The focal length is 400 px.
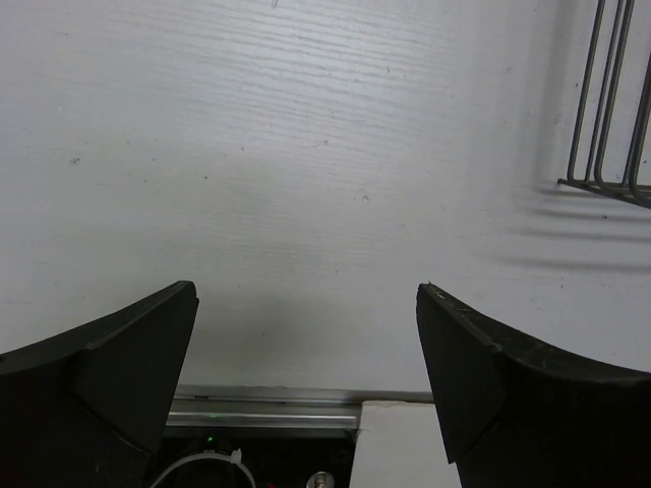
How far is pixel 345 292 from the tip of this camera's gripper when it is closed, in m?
0.116

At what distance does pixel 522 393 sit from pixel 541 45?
10.33 inches

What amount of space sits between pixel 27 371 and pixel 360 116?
21.7 centimetres

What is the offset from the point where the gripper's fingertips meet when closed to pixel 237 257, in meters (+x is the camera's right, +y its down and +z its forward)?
(-0.044, -0.011, 0.097)

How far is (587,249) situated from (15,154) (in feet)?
1.222

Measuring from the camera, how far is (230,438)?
264 millimetres

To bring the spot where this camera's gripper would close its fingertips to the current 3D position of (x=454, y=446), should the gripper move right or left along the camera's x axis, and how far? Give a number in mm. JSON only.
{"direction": "right", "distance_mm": 43}

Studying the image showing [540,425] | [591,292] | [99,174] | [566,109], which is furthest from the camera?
[591,292]

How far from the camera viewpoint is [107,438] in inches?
3.52

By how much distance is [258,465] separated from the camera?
0.882ft

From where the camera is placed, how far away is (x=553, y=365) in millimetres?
72

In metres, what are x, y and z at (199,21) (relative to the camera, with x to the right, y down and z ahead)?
(-0.065, -0.125, 0.218)

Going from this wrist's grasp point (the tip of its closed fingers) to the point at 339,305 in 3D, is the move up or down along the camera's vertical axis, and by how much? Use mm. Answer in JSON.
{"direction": "down", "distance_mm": 21}

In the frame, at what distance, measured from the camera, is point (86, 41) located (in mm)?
211

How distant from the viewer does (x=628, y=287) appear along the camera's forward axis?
0.988 ft

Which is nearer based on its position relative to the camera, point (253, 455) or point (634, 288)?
point (253, 455)

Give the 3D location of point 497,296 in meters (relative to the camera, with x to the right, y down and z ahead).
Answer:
(0.128, 0.035, 0.283)

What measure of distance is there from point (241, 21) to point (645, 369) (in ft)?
1.290

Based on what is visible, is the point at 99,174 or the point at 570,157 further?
the point at 570,157

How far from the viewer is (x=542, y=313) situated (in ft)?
0.959

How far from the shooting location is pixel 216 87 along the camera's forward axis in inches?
8.90

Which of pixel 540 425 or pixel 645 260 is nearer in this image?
pixel 540 425

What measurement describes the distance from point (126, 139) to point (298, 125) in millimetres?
98

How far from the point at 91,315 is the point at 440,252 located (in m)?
0.225

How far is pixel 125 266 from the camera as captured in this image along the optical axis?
0.776 feet

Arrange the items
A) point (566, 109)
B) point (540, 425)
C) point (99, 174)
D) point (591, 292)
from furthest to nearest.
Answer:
point (591, 292)
point (566, 109)
point (99, 174)
point (540, 425)

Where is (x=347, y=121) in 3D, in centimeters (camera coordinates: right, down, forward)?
(1.8, -7.7, 24.2)
